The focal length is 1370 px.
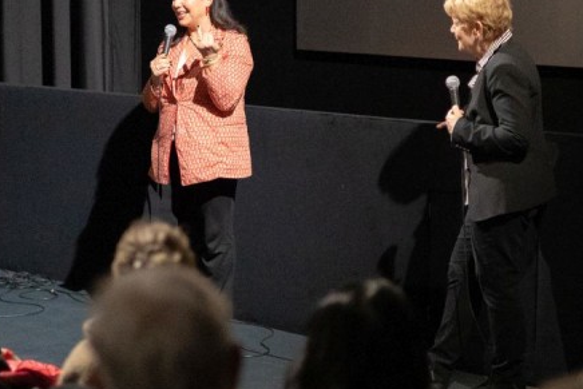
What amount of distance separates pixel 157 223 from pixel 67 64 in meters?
3.99

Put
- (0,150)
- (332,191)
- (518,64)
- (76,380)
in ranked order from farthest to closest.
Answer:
(0,150)
(332,191)
(518,64)
(76,380)

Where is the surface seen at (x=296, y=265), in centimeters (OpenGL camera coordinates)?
(2, -28, -538)

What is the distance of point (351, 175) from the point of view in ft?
16.9

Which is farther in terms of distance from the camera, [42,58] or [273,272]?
[42,58]

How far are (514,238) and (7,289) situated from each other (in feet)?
8.61

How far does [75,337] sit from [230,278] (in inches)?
28.1

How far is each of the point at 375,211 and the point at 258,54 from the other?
67.1 inches

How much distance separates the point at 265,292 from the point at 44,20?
7.15 feet

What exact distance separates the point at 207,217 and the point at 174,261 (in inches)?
84.8

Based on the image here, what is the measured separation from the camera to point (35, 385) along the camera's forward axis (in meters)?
3.20

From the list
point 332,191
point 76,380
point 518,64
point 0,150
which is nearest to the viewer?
point 76,380

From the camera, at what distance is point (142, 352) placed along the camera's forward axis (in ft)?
5.45

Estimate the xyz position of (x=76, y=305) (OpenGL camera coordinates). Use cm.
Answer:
(-92, -48, -586)

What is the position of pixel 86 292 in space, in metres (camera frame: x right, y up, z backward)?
(-0.92, -0.44, -6.07)

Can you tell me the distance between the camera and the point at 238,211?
18.1 ft

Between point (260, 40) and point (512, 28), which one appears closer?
point (512, 28)

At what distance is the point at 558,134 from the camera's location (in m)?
4.64

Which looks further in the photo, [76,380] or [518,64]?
[518,64]

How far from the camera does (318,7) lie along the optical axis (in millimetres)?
6289

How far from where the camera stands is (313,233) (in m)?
5.31

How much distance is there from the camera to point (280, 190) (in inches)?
212

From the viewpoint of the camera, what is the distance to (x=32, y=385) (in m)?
3.19
